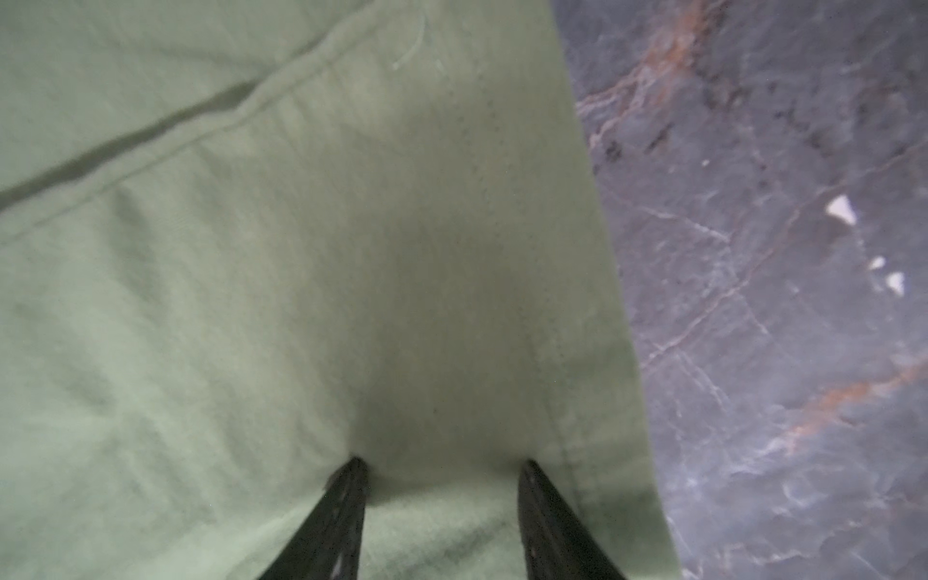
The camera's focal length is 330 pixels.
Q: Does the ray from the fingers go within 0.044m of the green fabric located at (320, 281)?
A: No
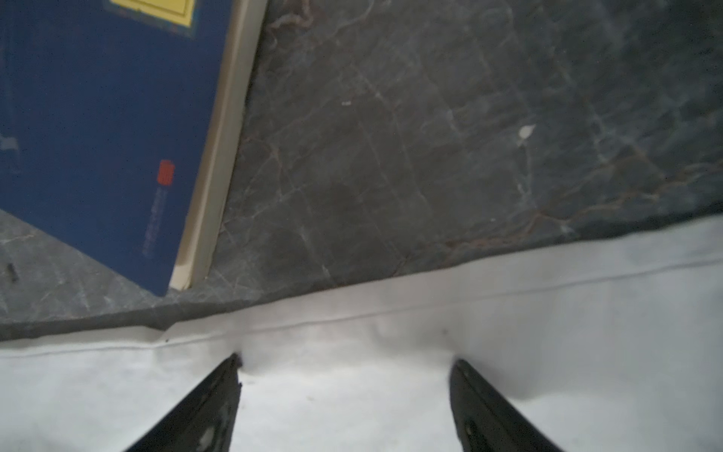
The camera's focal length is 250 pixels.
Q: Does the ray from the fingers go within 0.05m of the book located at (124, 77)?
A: No
